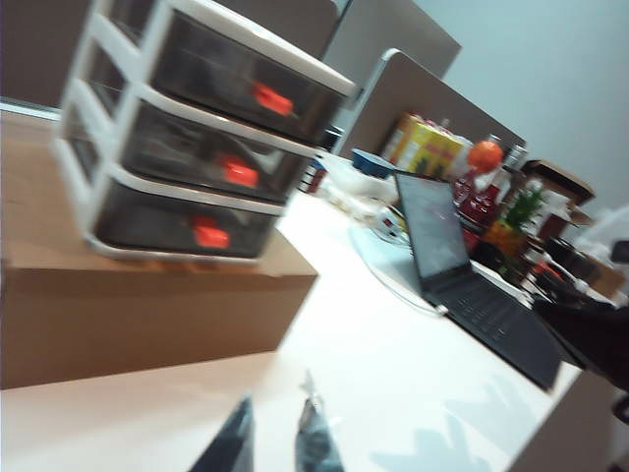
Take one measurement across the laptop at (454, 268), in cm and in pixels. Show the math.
Actual span ≈ 35.8 cm
Endpoints: (396, 182), (529, 378)
Span in pixels = sqrt((529 - 396)^2 + (378 - 182)^2) = 237 px
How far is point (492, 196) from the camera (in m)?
1.133
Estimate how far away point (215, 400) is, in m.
0.343
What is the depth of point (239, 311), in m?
0.367
